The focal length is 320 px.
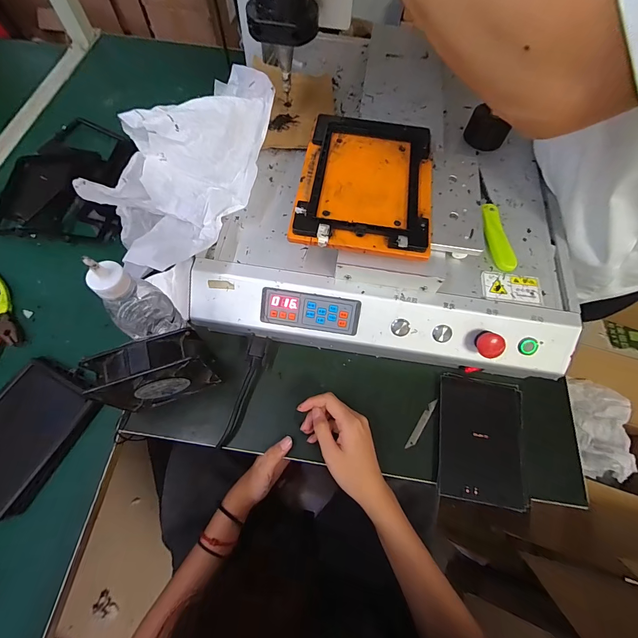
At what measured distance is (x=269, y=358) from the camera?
18.05 inches

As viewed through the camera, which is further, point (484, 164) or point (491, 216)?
point (484, 164)

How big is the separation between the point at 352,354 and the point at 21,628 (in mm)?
485

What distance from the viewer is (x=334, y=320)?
0.38 metres

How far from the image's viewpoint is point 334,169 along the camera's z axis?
385mm

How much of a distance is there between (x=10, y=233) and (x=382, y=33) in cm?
70.6

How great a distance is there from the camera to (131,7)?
1769 mm

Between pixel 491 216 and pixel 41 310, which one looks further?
pixel 41 310

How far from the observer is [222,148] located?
41.3 centimetres

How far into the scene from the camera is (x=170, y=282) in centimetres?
48.8

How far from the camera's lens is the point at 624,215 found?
35.2 centimetres

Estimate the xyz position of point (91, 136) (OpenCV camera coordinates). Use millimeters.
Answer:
(-464, -371, 657)

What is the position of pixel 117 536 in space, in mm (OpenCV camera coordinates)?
(-621, 670, 996)

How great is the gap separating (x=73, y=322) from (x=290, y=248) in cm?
35.8

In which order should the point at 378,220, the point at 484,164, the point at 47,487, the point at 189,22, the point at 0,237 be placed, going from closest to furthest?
1. the point at 378,220
2. the point at 47,487
3. the point at 484,164
4. the point at 0,237
5. the point at 189,22

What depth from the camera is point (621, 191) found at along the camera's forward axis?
334 mm

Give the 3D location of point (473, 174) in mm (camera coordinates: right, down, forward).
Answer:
(192, -180, 401)

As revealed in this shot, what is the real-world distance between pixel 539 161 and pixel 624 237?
0.502ft

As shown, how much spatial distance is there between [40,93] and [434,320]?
941 millimetres

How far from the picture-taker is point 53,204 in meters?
0.56

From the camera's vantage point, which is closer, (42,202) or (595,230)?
(595,230)

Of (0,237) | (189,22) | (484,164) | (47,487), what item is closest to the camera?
(47,487)

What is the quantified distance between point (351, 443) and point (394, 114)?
0.45 meters
